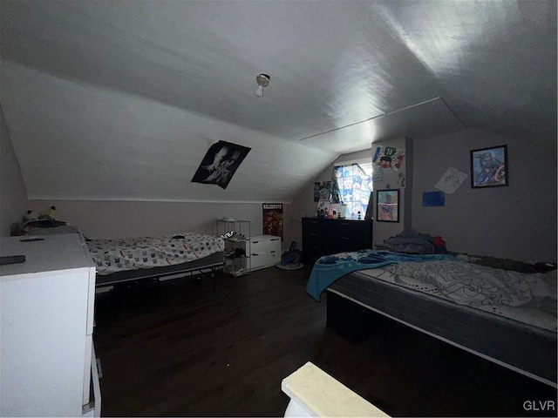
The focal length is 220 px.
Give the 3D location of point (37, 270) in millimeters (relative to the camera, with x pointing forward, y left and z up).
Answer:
(709, 774, -197)

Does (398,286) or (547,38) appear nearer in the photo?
(547,38)

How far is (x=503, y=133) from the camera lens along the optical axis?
2602 millimetres

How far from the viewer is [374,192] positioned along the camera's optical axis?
12.4 ft

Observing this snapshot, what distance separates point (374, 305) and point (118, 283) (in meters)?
2.73

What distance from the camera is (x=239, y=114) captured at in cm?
257

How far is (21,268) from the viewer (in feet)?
2.35

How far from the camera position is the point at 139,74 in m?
1.79

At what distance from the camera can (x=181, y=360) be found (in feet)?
5.82

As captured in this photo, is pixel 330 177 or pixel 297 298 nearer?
pixel 297 298

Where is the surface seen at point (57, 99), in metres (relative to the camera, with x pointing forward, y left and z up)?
(2.01, 2.02, 1.00)

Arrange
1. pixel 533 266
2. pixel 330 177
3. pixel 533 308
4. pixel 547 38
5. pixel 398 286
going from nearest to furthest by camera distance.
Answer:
pixel 547 38
pixel 533 308
pixel 398 286
pixel 533 266
pixel 330 177

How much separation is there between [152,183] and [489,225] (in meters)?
4.65

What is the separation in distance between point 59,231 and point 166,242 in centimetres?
111

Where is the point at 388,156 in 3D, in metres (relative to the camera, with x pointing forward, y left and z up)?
(3.60, -1.78, 0.86)

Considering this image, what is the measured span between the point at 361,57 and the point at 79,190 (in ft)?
11.8

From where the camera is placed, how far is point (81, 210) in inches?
120

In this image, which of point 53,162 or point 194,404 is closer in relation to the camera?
point 194,404

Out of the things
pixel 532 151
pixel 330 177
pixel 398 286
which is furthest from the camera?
pixel 330 177

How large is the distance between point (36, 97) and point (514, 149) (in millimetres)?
4947

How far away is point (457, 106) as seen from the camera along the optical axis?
7.25 ft

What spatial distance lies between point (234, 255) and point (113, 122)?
2.68m

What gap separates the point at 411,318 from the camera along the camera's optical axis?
1606 millimetres
